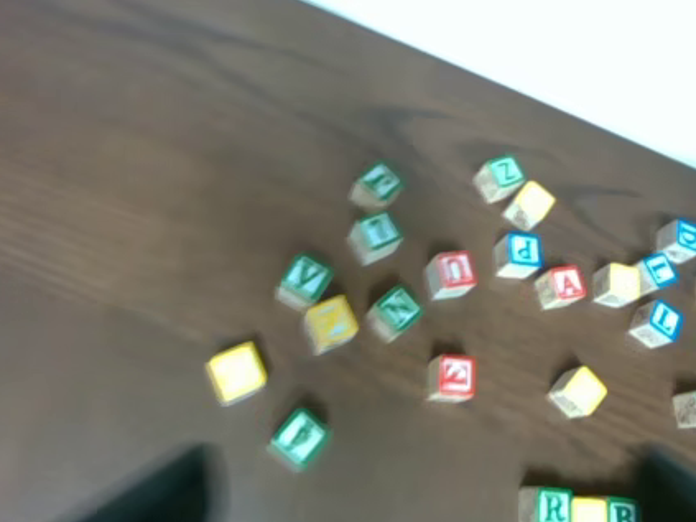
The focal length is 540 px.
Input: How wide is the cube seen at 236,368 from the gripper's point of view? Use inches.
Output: Roughly 1.3 in
